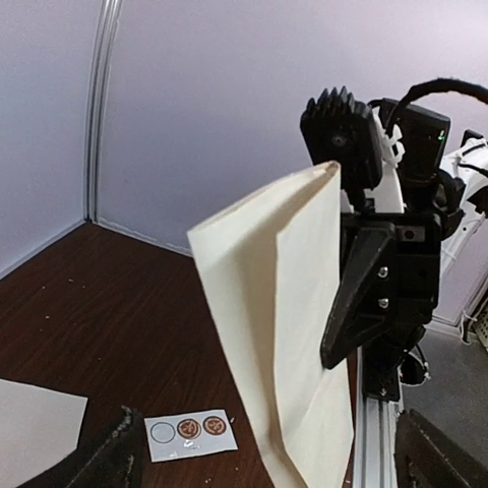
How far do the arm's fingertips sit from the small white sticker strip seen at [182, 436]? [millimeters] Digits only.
374
